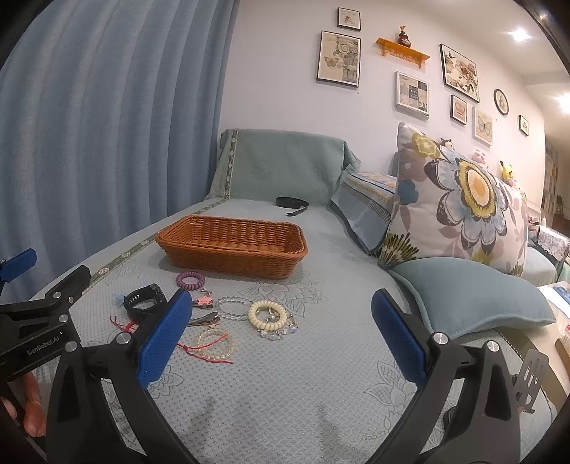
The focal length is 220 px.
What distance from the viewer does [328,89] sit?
4.203 ft

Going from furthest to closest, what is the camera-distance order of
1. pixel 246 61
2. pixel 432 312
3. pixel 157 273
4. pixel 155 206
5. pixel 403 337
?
pixel 246 61, pixel 155 206, pixel 157 273, pixel 432 312, pixel 403 337

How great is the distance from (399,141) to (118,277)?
0.72 meters

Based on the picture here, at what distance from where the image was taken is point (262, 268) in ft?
1.28

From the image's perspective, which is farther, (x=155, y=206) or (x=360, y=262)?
(x=155, y=206)

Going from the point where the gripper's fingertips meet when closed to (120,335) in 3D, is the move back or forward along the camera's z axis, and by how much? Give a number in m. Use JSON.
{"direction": "back", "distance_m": 0.070}

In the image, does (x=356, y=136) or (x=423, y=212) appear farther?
(x=356, y=136)

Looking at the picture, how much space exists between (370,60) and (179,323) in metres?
1.85

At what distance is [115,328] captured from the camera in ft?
0.71

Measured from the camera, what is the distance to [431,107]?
1.24m

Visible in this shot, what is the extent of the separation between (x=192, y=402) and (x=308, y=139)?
1.36 meters

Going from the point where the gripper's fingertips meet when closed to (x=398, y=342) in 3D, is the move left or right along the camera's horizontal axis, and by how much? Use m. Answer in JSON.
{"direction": "right", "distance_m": 0.048}

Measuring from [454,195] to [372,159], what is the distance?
111.1cm

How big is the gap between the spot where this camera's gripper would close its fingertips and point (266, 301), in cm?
20.1

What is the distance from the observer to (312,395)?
0.606ft

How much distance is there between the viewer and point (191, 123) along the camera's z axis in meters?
0.93

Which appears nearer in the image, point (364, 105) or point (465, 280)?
point (465, 280)

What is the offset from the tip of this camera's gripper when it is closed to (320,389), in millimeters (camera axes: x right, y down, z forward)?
(39, 134, 63)

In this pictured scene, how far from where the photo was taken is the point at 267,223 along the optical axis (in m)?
0.54

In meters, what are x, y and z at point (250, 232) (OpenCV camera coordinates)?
(-0.081, 0.002, 0.536)

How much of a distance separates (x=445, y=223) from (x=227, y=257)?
497mm

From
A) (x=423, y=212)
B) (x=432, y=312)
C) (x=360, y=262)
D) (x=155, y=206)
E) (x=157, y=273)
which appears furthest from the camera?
(x=155, y=206)

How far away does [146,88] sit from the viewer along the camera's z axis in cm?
56.1

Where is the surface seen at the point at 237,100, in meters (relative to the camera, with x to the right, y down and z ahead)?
(-0.325, -0.925, 1.332)

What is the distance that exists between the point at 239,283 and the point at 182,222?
0.22 meters

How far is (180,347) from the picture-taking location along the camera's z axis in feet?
0.73

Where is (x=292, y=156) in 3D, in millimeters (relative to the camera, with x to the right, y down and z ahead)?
(52, -456, 1285)
